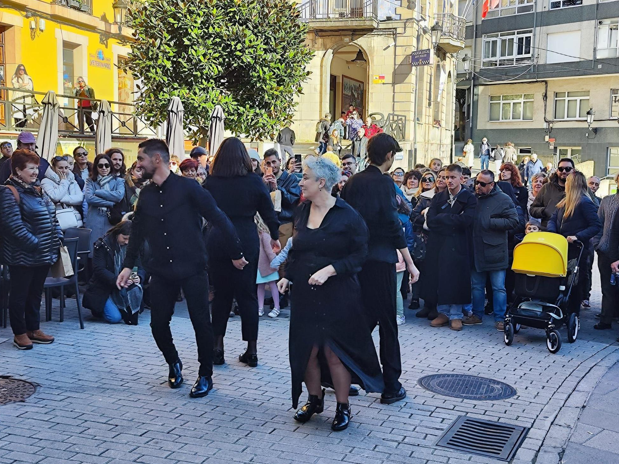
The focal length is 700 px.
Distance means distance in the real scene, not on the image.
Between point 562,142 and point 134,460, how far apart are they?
135 feet

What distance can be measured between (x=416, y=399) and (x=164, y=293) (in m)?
2.24

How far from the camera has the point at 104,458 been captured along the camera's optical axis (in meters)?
4.44

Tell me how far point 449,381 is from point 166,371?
256cm

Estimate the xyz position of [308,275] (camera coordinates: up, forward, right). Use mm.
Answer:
(-307, 4974, -8)

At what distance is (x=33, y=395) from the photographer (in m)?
5.63

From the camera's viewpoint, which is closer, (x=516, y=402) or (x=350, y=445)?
(x=350, y=445)

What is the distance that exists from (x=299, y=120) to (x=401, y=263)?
74.4 ft

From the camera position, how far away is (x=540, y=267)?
777 cm

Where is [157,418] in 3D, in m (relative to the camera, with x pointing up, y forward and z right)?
(-1.37, 5.17, -1.12)

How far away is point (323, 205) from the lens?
502 centimetres

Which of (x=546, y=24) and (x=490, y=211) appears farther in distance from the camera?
(x=546, y=24)

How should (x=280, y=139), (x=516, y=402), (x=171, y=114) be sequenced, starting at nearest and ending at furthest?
1. (x=516, y=402)
2. (x=171, y=114)
3. (x=280, y=139)

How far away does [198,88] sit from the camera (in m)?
15.2

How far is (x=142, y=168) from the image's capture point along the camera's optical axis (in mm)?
5596

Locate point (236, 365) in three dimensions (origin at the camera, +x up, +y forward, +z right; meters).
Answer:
(-1.25, 6.58, -0.69)

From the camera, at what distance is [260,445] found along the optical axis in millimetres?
4714

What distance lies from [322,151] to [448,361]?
58.8 ft

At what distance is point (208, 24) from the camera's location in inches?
592

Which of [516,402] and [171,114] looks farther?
[171,114]

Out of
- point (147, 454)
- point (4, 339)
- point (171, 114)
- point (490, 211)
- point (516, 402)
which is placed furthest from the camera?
point (171, 114)

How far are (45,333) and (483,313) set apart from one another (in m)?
5.31

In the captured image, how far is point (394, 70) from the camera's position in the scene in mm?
30382
